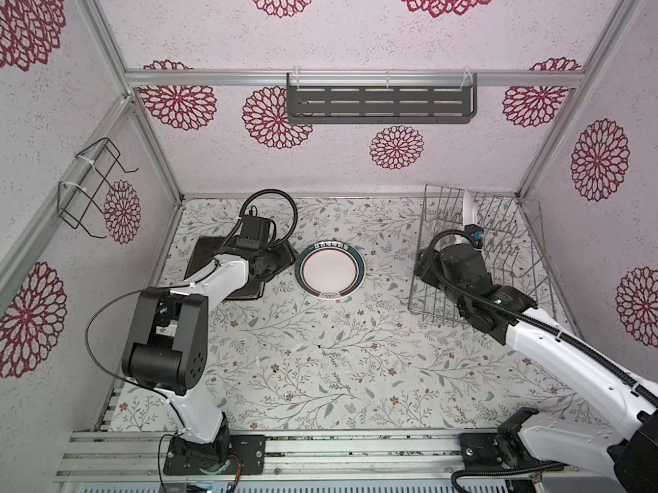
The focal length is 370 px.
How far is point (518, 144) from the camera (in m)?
1.137
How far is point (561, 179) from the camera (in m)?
1.087
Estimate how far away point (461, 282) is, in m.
0.618
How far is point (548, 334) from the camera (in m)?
0.512
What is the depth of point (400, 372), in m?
0.871
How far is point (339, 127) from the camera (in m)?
1.081
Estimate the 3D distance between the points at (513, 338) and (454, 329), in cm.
40.4
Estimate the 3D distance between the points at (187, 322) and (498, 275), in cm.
85.1
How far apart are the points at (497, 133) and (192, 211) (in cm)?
99.1
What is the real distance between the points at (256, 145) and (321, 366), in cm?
67.1
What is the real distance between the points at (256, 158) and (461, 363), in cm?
82.7
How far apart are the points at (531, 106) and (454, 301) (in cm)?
71.1
